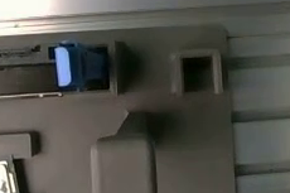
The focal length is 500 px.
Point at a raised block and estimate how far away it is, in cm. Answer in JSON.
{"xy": [123, 170], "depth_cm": 22.6}
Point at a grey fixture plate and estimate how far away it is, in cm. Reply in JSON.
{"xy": [58, 121], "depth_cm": 36.3}
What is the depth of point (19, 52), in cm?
21.8
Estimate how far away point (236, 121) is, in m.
0.373
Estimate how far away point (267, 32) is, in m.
0.377
